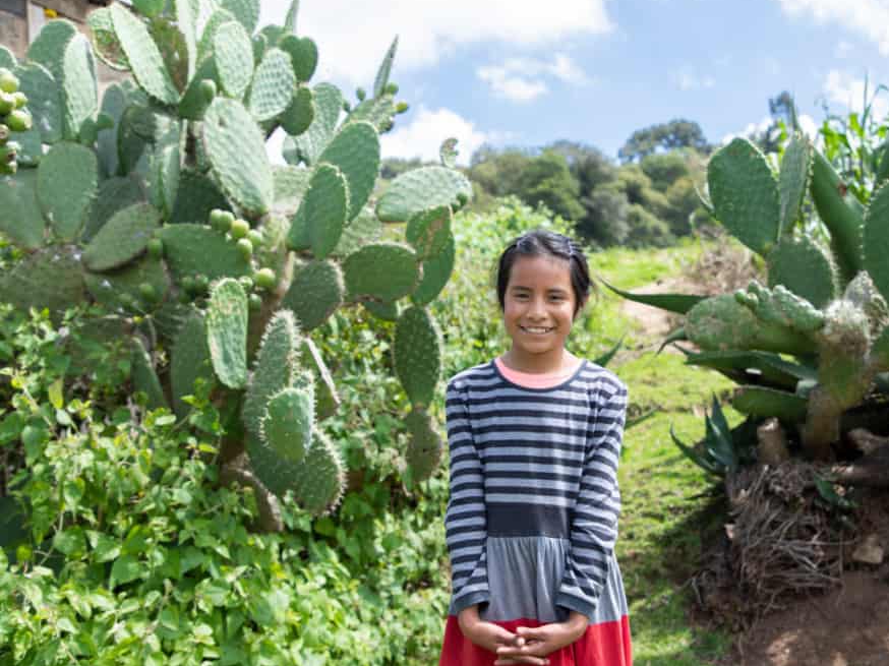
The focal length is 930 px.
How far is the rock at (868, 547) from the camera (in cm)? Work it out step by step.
Endpoints: (851, 553), (885, 553)
True size ≈ 11.6 cm
Size in the image = 885 - 851 = 34 px
Depth = focal length · true size / size in the image = 930 · 11.6 / 34 = 317.3 cm
